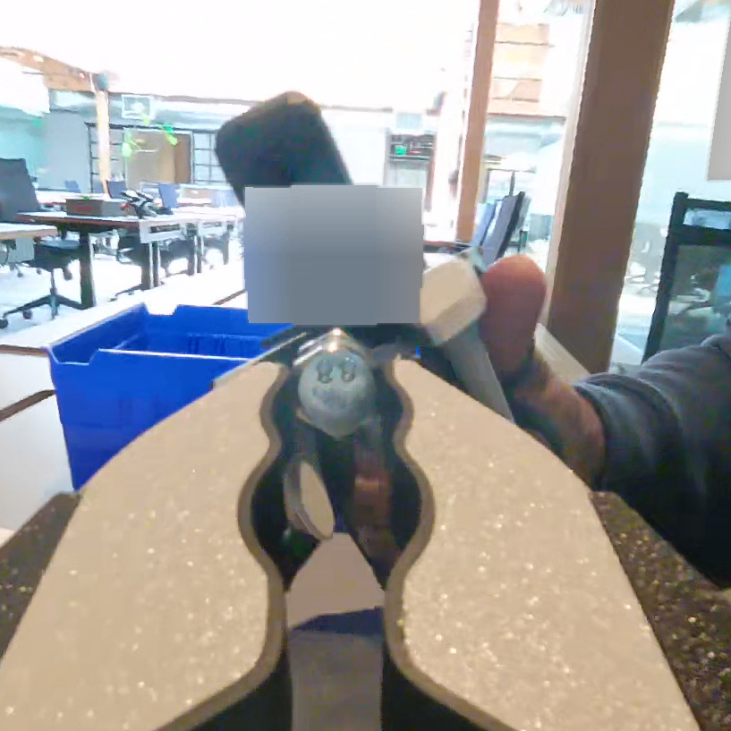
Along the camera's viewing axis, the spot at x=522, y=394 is 29.2 cm out.
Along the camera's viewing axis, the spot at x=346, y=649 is 32.5 cm out.
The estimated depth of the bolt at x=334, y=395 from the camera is 13.7 cm.
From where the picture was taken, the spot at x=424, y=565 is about 8.1 cm away.
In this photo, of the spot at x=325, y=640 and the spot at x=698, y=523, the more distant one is the spot at x=698, y=523.
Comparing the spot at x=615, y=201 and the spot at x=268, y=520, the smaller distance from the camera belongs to the spot at x=268, y=520.
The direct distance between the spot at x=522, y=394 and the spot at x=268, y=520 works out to 20.7 cm.
